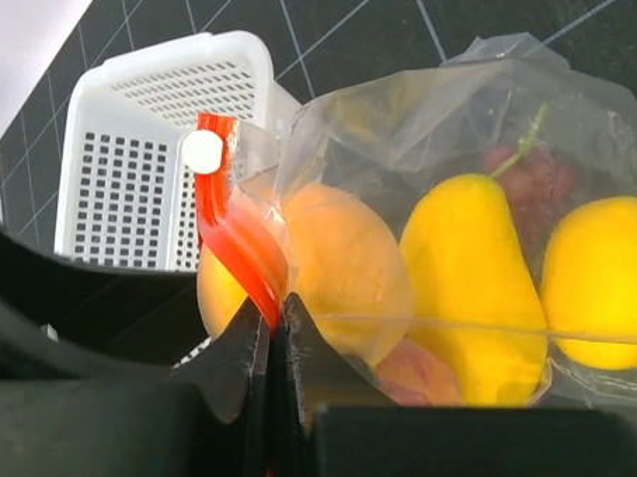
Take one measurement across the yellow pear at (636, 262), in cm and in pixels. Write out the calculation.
True size ≈ 7.7 cm
Edges: (636, 198), (636, 366)
Size in pixels = 366 − 198 = 168 px
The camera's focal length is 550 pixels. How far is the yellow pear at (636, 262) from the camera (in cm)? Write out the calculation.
Depth = focal length × true size ÷ size in pixels = 550 × 7.7 ÷ 168 = 25.2 cm
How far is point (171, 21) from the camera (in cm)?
57.1
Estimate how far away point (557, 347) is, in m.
0.25
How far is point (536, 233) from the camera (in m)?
0.27
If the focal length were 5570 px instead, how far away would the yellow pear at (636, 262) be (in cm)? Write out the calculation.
Depth = focal length × true size ÷ size in pixels = 5570 × 7.7 ÷ 168 = 255.3 cm
